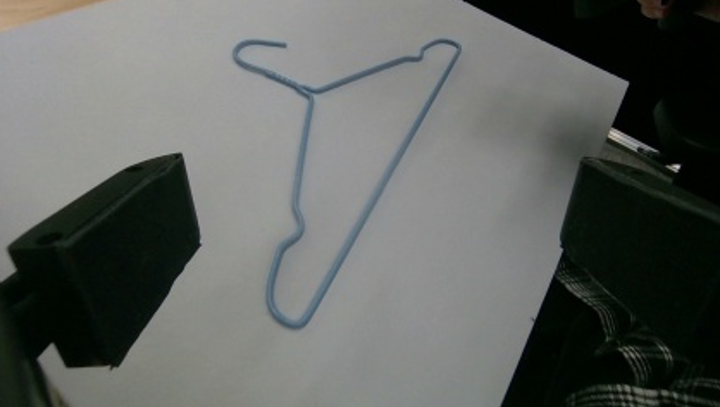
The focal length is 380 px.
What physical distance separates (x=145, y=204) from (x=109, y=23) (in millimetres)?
396

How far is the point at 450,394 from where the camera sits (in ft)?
0.733

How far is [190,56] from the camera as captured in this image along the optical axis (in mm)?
356

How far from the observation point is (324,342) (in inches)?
8.92

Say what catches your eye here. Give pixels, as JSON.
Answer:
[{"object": "hanger", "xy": [338, 188]}]

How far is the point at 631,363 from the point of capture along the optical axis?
24.9cm

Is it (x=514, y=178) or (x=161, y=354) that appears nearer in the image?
(x=161, y=354)

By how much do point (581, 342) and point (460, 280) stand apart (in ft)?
0.299

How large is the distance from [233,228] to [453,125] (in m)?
0.235

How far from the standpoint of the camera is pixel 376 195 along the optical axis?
30.1cm

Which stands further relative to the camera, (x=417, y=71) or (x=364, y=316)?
(x=417, y=71)

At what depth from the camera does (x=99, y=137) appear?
0.282 metres

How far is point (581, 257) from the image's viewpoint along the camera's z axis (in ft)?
0.282

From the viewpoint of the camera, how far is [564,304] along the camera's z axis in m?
0.275

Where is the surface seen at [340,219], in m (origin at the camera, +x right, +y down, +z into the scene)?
(-0.015, 0.012, 0.281)

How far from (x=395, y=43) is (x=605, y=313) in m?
0.346

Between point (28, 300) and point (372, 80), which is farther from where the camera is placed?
point (372, 80)

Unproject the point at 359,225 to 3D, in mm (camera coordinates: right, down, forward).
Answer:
(-1, 16, 281)
